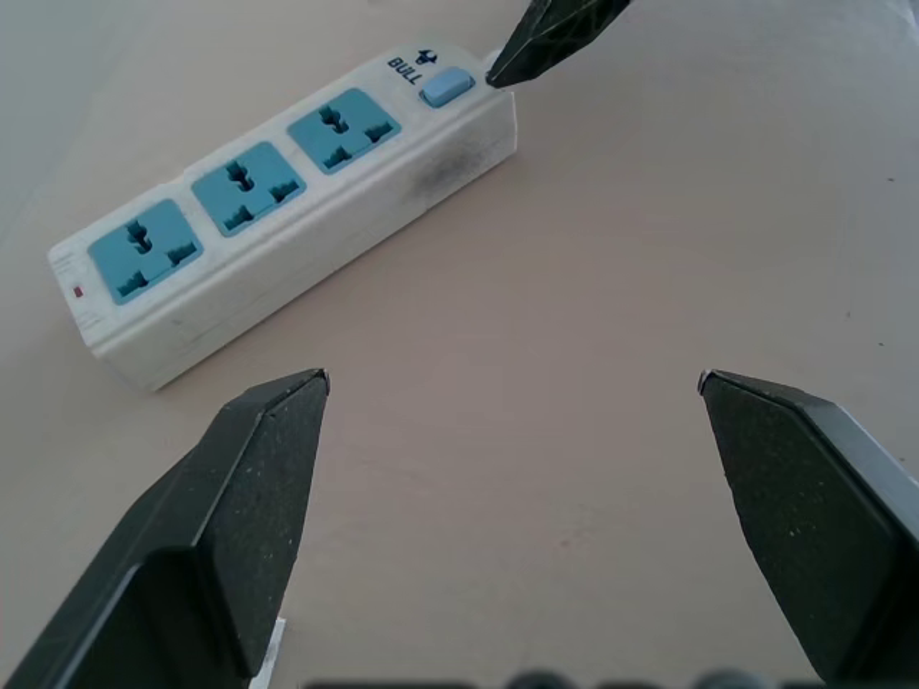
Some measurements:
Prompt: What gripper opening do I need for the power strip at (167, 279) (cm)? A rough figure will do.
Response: Just about 6 cm.

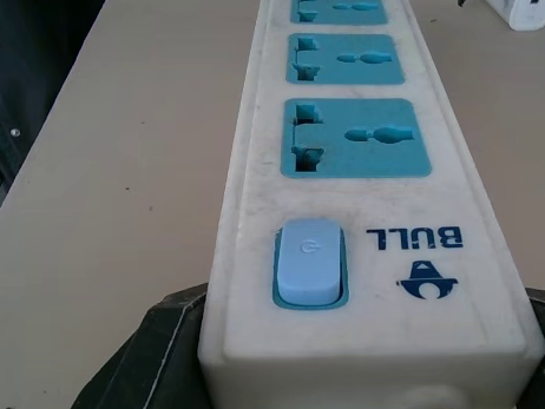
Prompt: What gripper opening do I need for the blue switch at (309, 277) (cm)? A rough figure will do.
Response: Just about 1 cm.

